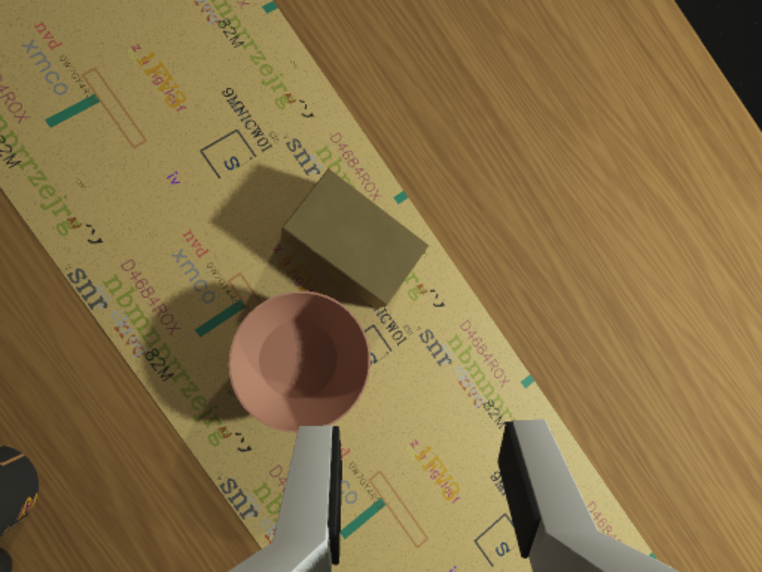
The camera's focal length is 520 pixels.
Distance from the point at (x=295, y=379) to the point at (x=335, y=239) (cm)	9.9 cm
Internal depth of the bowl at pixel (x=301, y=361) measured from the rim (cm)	3.3 cm
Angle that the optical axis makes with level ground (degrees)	77 deg
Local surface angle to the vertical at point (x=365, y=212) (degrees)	90 deg
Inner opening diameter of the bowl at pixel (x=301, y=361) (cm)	8.5 cm
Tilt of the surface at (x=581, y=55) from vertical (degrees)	90 deg
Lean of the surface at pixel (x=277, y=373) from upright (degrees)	90 deg
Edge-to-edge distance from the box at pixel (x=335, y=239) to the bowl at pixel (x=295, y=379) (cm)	1.8 cm
